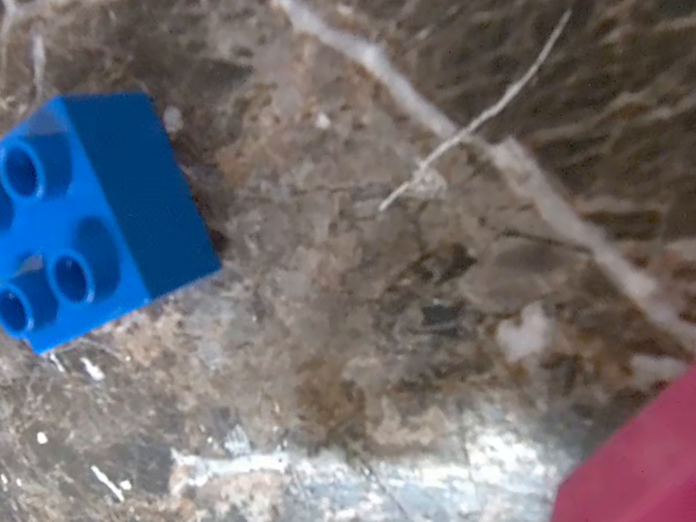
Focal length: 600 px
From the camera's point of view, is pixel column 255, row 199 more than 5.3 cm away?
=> Yep
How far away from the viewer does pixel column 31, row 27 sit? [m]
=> 0.115 m
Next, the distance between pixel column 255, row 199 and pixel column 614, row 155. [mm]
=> 56 mm
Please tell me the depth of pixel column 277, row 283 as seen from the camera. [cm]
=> 10.6 cm
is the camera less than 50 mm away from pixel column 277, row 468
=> Nope
